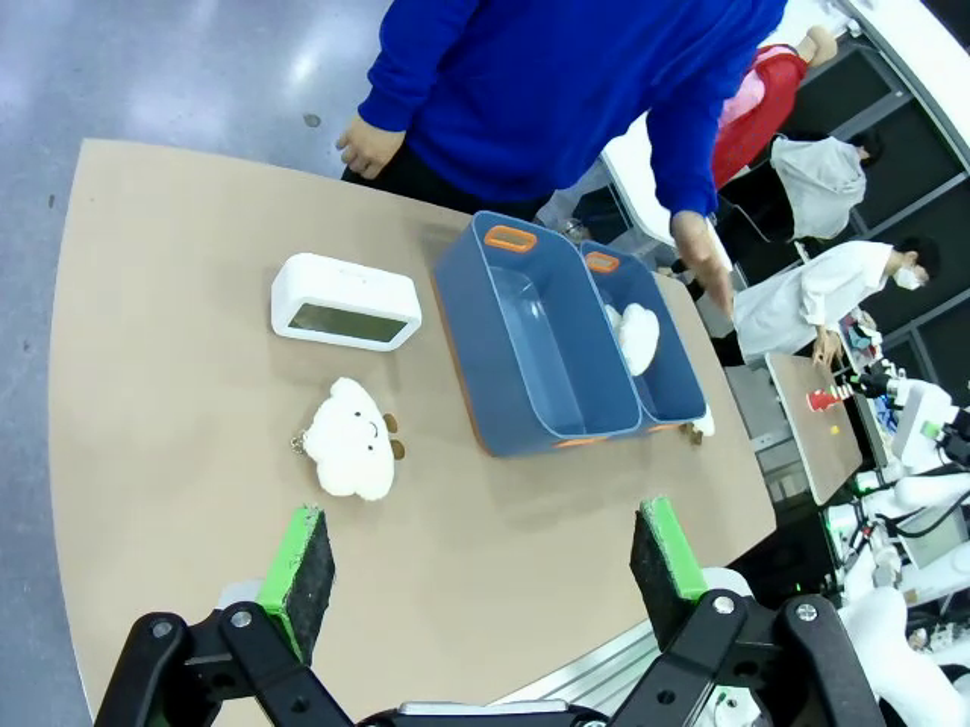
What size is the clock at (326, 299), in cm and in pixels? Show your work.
Physical size: about 14.4 cm
Opposite edges: (270, 291), (421, 314)
Size in pixels = sqrt((421 - 270)^2 + (314 - 291)^2) = 153 px
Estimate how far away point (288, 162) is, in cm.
175.2
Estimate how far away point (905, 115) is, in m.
2.641
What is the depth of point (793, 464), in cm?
296.4
